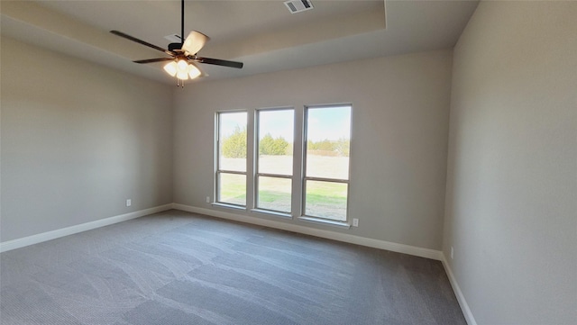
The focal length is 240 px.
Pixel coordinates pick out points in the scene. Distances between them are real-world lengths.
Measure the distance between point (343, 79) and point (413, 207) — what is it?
214cm

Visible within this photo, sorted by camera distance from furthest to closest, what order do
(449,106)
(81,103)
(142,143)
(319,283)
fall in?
(142,143), (81,103), (449,106), (319,283)

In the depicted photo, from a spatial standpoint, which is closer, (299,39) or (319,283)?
(319,283)

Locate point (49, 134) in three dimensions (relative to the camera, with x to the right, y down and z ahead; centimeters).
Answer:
(-358, -42, 361)

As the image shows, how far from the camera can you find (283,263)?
307 cm

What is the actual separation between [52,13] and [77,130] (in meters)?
1.73

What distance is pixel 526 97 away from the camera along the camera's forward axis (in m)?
1.39

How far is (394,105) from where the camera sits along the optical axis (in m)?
3.43

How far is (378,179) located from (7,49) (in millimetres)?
5313

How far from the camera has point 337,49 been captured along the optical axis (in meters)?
3.25

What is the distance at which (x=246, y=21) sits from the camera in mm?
3078

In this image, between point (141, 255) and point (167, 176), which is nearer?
point (141, 255)

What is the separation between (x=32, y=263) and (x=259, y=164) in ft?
10.9

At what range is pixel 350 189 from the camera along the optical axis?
3.79 metres

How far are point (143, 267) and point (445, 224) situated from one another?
3.78 meters

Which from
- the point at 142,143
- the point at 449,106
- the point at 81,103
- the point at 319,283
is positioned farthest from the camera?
the point at 142,143

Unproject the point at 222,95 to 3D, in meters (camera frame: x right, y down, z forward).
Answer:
(-1.34, -1.35, 4.87)

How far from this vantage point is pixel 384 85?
11.4 feet

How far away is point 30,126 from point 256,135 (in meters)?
3.28

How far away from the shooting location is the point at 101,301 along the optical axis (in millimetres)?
2256

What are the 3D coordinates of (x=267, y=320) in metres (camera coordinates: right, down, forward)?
(-0.18, 1.35, 2.06)

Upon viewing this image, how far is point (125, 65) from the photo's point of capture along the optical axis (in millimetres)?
4109
